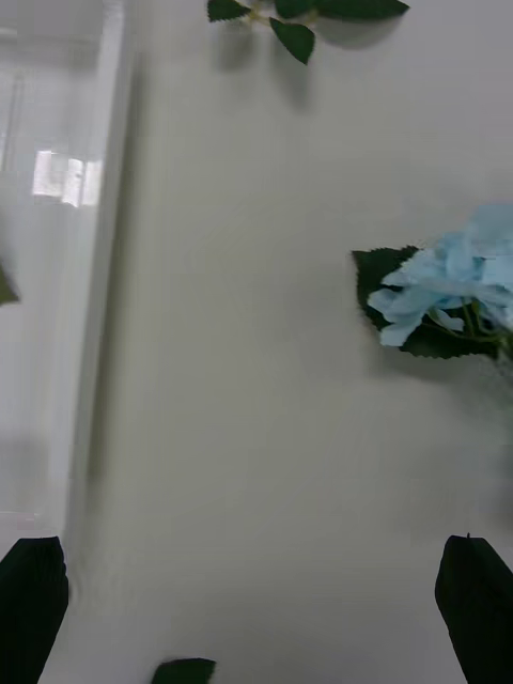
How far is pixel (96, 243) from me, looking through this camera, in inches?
9.6 in.
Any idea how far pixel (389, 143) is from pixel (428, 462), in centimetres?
23.3 cm.
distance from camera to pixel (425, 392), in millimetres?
297 mm.
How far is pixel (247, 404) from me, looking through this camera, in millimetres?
284 mm.
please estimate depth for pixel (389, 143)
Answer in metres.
0.308 m.
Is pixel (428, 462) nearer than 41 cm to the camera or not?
Yes.
